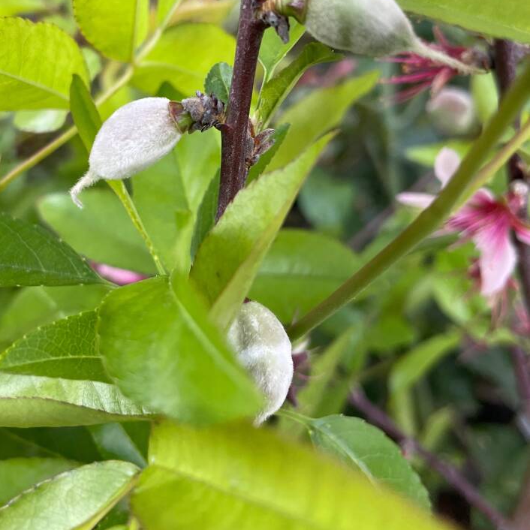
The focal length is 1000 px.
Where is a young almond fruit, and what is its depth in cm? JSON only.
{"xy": [263, 353], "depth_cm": 16.0}
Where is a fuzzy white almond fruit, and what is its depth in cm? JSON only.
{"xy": [358, 19], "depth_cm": 15.8}
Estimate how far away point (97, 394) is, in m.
0.173
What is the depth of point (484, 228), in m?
0.276
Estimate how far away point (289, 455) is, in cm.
13.4
